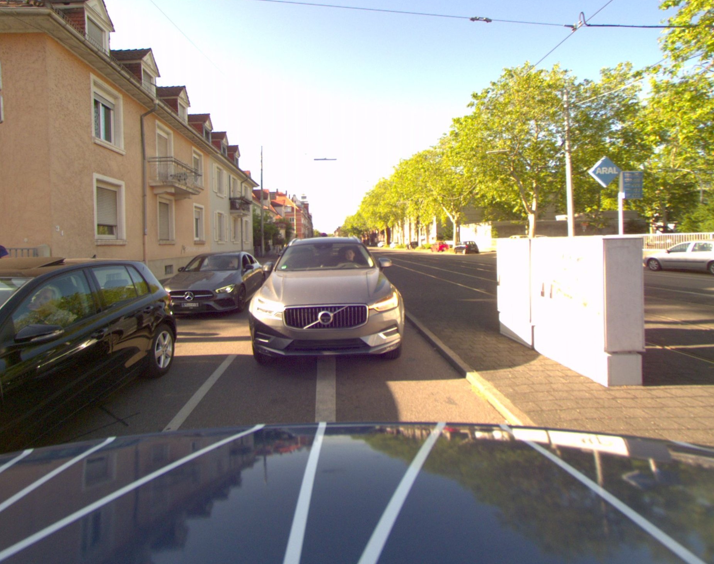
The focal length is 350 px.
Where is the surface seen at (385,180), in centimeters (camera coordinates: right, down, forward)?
(600, -2231, 7626)

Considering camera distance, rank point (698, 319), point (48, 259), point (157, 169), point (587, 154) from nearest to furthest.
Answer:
point (698, 319) → point (48, 259) → point (157, 169) → point (587, 154)

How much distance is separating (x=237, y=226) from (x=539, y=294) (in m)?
26.8

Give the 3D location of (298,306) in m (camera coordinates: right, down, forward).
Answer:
(-0.69, 0.27, 4.00)

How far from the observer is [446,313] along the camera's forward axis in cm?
778

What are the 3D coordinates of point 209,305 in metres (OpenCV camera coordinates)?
(-3.12, 0.50, 7.20)

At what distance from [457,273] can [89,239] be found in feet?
46.3

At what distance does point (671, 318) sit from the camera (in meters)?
7.17

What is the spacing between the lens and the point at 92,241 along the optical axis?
10105 mm

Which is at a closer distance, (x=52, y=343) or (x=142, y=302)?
(x=52, y=343)

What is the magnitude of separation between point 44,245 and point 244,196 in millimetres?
22167

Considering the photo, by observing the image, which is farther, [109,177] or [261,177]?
[261,177]

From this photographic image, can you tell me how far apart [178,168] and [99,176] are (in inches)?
246

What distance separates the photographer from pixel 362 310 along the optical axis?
401 cm

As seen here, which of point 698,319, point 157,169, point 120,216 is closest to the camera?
point 698,319

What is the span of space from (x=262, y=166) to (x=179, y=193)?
23.4 metres

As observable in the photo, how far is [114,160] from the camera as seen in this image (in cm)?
1101

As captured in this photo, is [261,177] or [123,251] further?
[261,177]

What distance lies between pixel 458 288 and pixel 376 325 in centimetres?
818

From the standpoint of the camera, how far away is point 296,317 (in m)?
3.80

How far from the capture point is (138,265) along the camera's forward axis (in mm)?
12718

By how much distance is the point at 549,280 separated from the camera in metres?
4.22

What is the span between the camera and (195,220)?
18476mm
